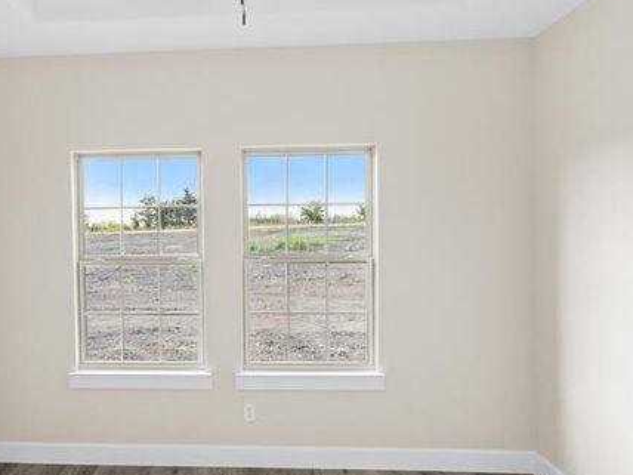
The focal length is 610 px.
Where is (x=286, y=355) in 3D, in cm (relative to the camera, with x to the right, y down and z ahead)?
(-23, 78, 403)

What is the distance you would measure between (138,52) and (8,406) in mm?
2470

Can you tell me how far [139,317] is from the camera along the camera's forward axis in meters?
3.94

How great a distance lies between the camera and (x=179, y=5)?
3.27 meters

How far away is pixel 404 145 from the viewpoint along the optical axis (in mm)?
3995

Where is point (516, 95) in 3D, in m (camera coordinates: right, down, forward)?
(1.16, -0.86, 4.05)

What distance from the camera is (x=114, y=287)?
393cm

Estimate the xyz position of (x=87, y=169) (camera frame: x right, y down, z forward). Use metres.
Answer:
(-1.55, -0.46, 3.92)

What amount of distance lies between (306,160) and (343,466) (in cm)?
196

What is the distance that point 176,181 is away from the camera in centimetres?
398

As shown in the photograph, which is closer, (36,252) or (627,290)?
(627,290)

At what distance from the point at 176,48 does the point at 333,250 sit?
5.37ft

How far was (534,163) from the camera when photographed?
404cm

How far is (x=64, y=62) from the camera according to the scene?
12.3 feet

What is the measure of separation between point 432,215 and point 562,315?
35.8 inches

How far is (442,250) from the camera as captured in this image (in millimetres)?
4008

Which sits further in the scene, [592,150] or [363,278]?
[363,278]

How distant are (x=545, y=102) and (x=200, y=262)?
7.44ft

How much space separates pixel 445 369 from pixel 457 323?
0.97ft

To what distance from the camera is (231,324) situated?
3.91 meters

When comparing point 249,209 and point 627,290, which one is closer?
point 627,290
